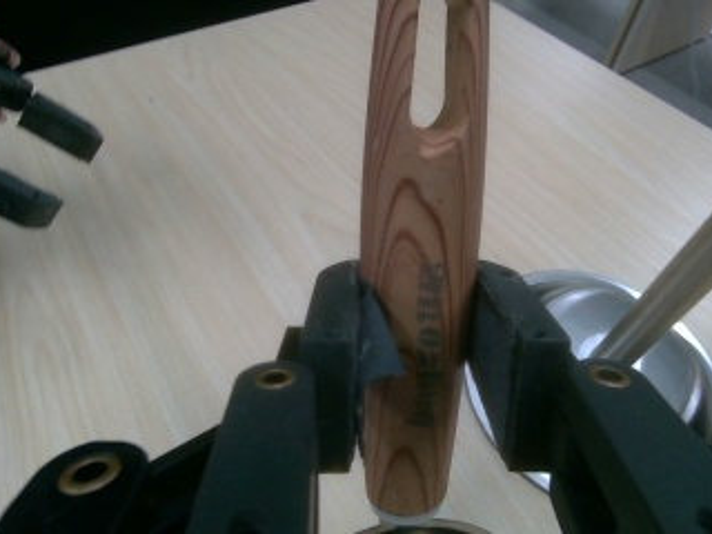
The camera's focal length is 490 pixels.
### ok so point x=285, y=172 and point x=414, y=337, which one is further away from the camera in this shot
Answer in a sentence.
Point x=285, y=172 is further away.

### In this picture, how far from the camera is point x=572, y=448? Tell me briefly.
Looks like 7.0 centimeters.

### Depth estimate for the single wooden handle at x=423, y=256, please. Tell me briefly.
8.8 centimeters or so.

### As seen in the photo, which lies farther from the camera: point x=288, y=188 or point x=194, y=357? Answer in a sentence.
Point x=288, y=188 is further.

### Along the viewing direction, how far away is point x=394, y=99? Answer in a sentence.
The camera is 8.6 centimeters from point x=394, y=99.

